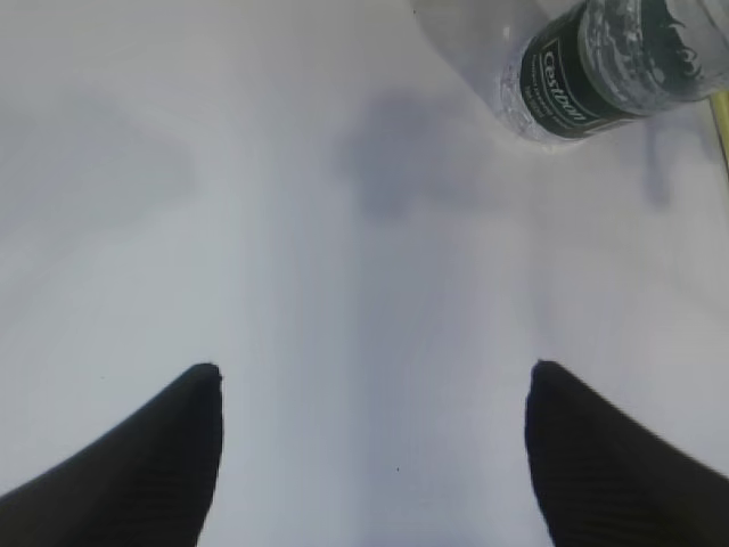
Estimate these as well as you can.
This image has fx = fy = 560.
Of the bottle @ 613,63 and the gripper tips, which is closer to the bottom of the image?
the gripper tips
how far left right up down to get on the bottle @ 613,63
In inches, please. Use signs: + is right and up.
3.6, 2.5
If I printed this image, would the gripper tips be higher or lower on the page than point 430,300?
lower
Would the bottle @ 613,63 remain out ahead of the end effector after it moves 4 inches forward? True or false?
true
